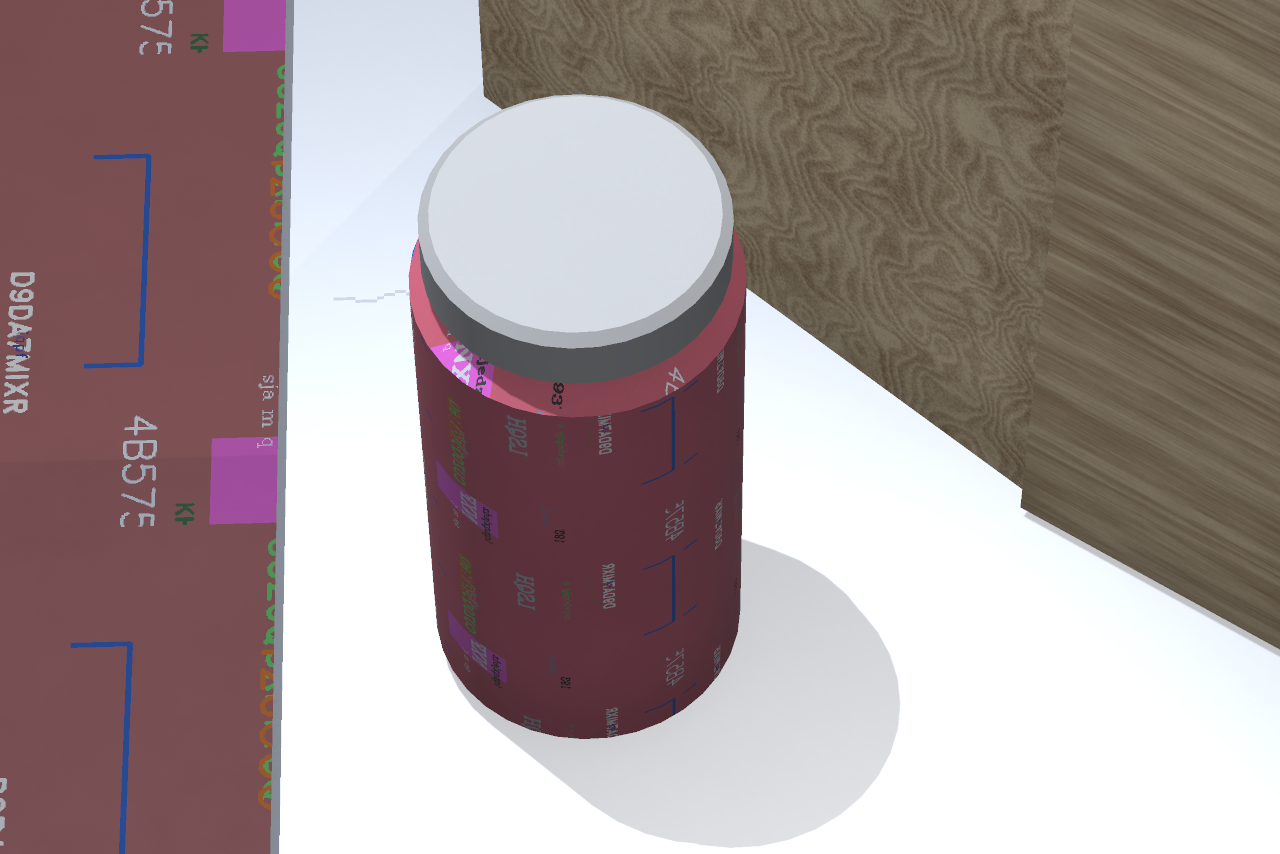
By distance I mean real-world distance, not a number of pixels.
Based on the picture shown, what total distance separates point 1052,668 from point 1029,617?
0.013 meters

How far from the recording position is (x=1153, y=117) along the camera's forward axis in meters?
0.844

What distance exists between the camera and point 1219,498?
92.2cm

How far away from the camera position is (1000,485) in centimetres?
97.5

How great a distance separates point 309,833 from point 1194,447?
0.626 feet

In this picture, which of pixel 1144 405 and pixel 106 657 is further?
pixel 106 657

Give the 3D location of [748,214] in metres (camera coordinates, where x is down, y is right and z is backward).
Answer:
(-0.045, 0.023, -0.982)

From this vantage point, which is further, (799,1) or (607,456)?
(799,1)

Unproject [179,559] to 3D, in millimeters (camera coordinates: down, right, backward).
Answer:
(56, -195, -1981)

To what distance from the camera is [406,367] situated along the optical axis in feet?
3.259

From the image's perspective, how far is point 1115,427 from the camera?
92.5cm

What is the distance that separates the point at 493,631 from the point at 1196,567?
0.145m

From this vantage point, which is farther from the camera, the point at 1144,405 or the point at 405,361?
the point at 405,361

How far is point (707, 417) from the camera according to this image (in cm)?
86.0

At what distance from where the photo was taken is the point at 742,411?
2.907 feet

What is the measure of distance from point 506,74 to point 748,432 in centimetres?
10.0

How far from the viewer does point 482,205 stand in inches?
33.15
